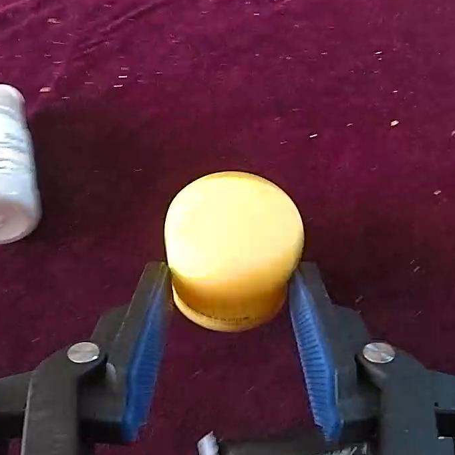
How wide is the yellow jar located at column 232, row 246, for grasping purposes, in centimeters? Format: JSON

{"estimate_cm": 3.9}

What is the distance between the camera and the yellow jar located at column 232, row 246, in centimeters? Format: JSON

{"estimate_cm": 11.2}

